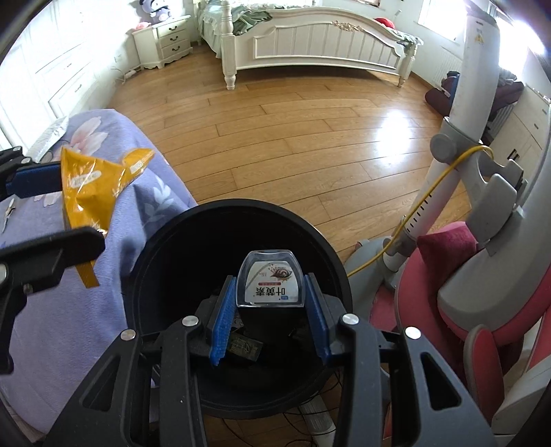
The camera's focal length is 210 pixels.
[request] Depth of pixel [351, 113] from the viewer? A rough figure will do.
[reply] I'd say 115cm.
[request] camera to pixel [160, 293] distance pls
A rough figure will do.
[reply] Approximately 26cm.
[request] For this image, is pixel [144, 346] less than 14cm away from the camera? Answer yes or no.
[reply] yes
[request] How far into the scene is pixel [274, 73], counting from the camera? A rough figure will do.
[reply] That's 140cm.
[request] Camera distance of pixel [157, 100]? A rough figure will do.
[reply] That's 121cm.
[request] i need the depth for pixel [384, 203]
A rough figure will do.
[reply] Depth: 82cm.
